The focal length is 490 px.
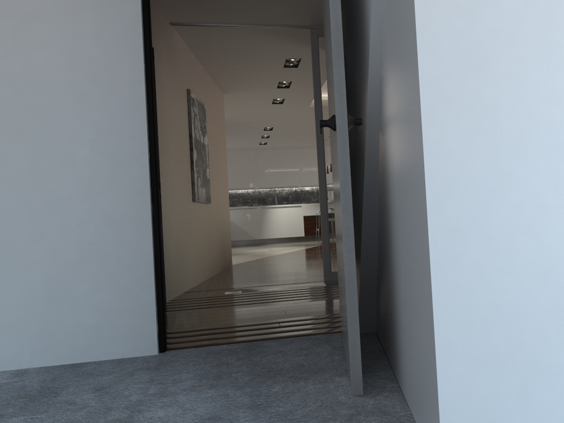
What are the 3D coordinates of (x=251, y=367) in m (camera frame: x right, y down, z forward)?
(-0.13, 0.67, 2.14)

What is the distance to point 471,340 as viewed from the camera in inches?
42.9

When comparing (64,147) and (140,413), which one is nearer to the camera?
(140,413)

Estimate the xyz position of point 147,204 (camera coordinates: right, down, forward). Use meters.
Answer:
(-0.65, -0.03, 2.50)

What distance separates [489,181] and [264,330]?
1.99 metres

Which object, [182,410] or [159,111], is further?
[159,111]

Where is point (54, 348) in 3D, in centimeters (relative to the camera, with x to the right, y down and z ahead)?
(-106, 64, 245)

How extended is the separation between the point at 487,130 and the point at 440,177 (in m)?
0.15

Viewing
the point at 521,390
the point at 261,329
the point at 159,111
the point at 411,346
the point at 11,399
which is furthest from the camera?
the point at 159,111

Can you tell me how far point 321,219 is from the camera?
480 centimetres

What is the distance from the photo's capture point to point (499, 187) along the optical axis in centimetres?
109

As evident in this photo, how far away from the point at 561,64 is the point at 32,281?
236 centimetres

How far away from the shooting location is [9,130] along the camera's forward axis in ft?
8.04

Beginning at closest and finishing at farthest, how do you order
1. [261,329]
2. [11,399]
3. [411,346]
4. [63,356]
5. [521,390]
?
[521,390] < [411,346] < [11,399] < [63,356] < [261,329]

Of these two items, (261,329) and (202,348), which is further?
(261,329)

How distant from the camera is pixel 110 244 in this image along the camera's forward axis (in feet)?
8.14

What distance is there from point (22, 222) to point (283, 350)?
53.5 inches

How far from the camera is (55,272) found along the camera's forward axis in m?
2.46

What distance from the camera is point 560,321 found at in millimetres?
1077

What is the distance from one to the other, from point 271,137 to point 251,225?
2.58m

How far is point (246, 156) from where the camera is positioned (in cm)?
1320

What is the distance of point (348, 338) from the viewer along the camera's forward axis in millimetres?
1720

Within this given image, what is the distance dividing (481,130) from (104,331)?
2.04m
